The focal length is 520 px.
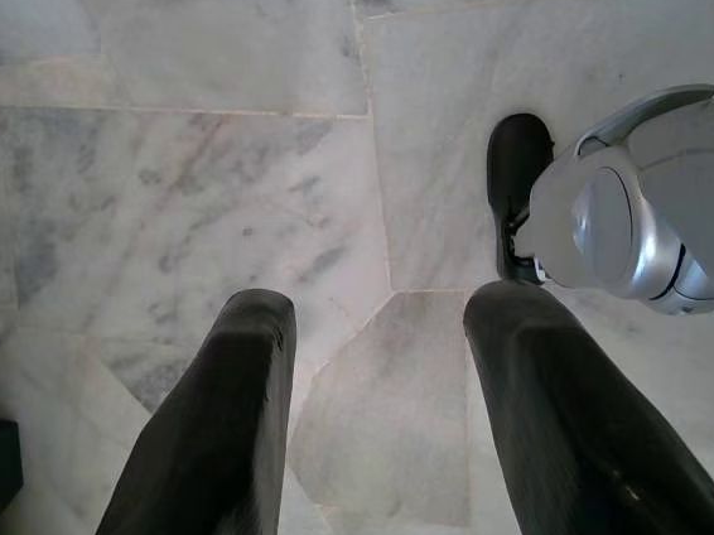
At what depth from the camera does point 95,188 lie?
67.7 cm

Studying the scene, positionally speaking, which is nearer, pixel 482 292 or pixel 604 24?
pixel 482 292

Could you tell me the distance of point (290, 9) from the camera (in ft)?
1.903

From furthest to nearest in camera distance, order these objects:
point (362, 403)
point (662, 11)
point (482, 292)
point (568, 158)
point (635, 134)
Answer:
1. point (362, 403)
2. point (662, 11)
3. point (568, 158)
4. point (635, 134)
5. point (482, 292)

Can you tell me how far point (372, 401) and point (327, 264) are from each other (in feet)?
0.628

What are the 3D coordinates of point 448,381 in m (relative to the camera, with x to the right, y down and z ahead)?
(0.115, 0.144, 0.645)

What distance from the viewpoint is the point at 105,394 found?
0.762 meters

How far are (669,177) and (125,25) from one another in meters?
0.638

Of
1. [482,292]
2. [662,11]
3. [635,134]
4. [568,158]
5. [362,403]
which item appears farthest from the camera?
[362,403]

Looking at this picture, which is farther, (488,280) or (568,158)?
(488,280)

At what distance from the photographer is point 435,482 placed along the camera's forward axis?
677 millimetres

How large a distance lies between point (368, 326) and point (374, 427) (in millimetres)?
141

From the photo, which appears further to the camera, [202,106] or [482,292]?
[202,106]

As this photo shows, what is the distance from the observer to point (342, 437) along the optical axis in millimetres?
690

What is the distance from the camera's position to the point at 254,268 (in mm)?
662

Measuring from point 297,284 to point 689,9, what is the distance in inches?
20.16

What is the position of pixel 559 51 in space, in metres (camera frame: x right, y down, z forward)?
(0.213, -0.228, 0.544)

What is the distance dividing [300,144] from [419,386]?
33.6cm

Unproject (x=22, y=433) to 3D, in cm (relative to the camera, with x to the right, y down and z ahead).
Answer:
(-55.1, 27.3, 82.3)

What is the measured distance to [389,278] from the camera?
2.073 ft

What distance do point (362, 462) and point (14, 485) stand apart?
1.964 feet

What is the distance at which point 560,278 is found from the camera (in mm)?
309

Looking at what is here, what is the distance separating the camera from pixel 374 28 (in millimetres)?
569
